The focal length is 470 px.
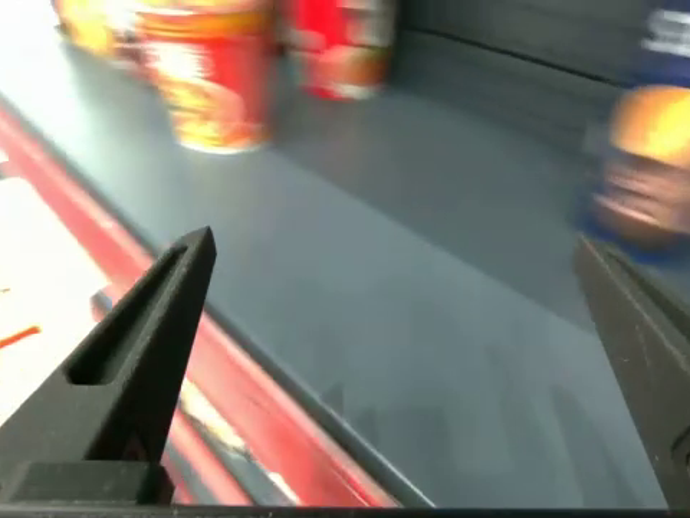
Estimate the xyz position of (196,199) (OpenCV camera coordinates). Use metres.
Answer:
(-0.107, -0.043, 0.343)

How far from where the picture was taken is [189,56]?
1.163ft

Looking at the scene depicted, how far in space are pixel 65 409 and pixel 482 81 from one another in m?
0.432

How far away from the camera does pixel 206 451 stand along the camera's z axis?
0.584m

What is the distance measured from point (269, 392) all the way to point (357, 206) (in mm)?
144

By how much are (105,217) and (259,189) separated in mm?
112

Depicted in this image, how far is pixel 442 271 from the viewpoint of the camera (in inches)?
10.91

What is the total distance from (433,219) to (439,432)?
147 millimetres

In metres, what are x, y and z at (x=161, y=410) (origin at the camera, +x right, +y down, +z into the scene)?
(-0.035, 0.029, 0.092)

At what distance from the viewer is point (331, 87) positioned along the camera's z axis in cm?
46.2

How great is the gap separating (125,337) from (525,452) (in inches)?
6.89

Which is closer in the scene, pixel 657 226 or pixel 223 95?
pixel 657 226

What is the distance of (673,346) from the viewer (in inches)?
3.24

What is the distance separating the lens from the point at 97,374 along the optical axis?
85 millimetres

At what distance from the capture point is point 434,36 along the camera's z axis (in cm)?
43.6

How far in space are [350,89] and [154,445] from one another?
0.423 m

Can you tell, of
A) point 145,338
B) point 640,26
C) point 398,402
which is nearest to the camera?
point 145,338

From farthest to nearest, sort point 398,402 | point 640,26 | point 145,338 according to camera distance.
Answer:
point 640,26 > point 398,402 > point 145,338

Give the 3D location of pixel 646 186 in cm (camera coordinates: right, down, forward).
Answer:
(16.8, -4.0, 25.4)

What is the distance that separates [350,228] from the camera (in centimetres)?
31.0

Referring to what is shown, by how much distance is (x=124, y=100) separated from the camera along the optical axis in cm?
47.0

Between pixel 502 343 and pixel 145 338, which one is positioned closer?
pixel 145 338

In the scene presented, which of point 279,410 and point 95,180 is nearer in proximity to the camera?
point 279,410
